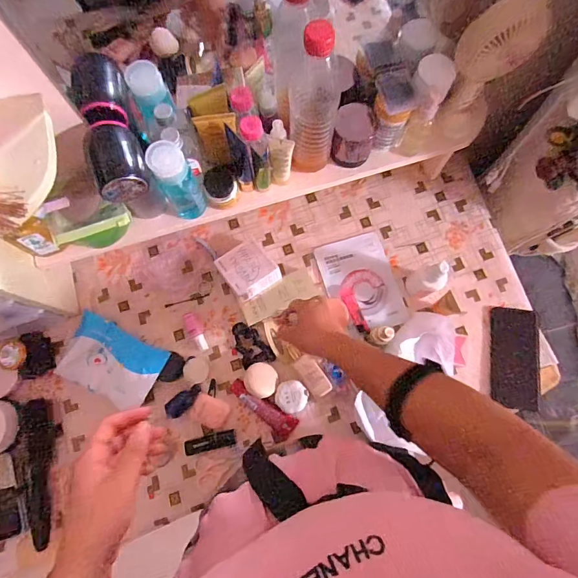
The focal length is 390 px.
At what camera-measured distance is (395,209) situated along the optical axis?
699 mm

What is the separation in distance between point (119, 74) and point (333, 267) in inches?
16.23

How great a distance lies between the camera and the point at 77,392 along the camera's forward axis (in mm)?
612

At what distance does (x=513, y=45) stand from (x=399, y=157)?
0.200 meters

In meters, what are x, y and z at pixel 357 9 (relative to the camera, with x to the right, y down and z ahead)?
(0.142, -0.582, 0.804)

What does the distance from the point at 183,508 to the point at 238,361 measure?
0.230 meters

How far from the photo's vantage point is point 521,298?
2.174 feet

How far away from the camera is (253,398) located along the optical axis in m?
0.603

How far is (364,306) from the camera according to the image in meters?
0.651

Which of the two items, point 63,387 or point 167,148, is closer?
point 167,148

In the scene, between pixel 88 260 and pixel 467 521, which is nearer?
pixel 467 521

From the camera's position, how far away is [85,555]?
11.27 inches

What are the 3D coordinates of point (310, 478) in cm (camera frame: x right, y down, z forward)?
(2.0, 17.8, 36.3)

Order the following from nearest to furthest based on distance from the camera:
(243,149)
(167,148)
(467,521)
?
(467,521)
(167,148)
(243,149)

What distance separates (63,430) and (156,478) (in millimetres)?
168

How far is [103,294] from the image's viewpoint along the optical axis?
0.659 m

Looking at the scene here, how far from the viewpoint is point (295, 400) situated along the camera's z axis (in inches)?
23.15

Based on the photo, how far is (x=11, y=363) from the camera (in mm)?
569

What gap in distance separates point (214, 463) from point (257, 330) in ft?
0.705

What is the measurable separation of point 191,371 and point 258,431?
14.3 cm

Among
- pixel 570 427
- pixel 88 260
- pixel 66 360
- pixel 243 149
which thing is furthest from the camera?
pixel 570 427

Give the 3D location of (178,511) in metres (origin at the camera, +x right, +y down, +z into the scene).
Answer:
(-0.165, 0.332, 0.577)

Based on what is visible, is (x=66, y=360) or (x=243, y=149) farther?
(x=66, y=360)
